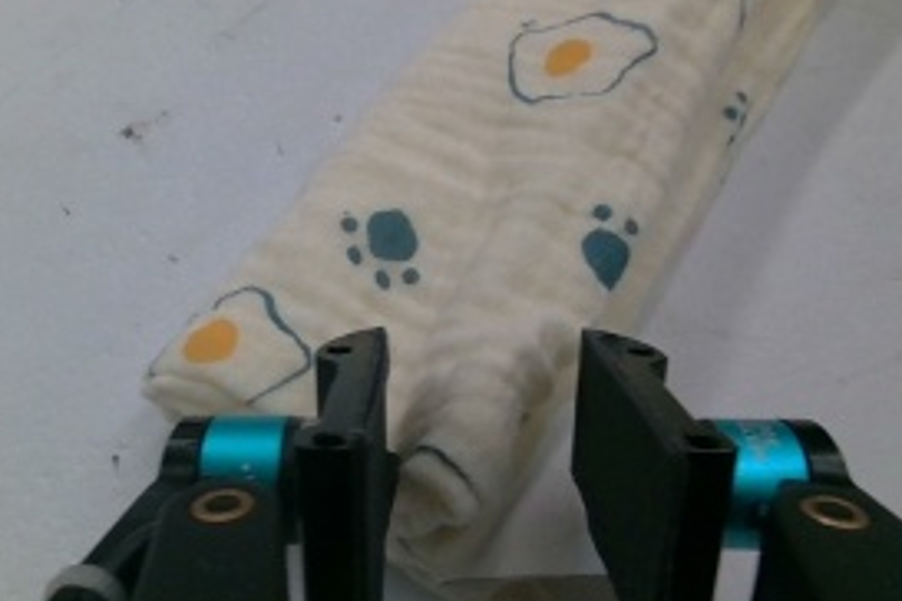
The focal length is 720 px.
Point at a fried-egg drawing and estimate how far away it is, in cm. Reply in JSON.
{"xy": [576, 57], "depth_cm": 14.6}
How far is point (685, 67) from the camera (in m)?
0.147
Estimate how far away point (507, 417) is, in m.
0.100
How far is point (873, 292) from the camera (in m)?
0.150
